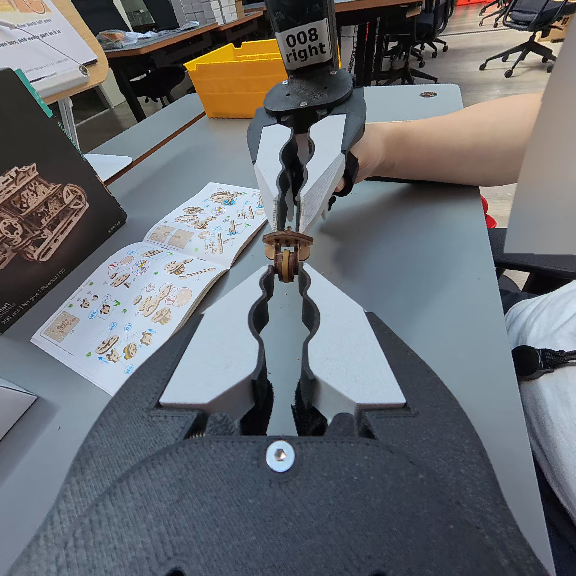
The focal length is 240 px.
The surface at (367,405) or the surface at (50,165): which one is farther away from the camera?
Answer: the surface at (50,165)
Please report the distance between the lens and the surface at (507,474).
Answer: roughly 14.3 cm
Tell me the distance from the viewpoint to the surface at (486,118).
Answer: roughly 26.1 cm
For the log: distance between the surface at (193,338) and the surface at (507,474)?
Answer: roughly 19.6 cm
60 cm: is the surface at (517,132) farther than that from the camera? Return a boolean.
Answer: false
From the camera, how far is the surface at (195,245)?
Answer: roughly 29.5 cm
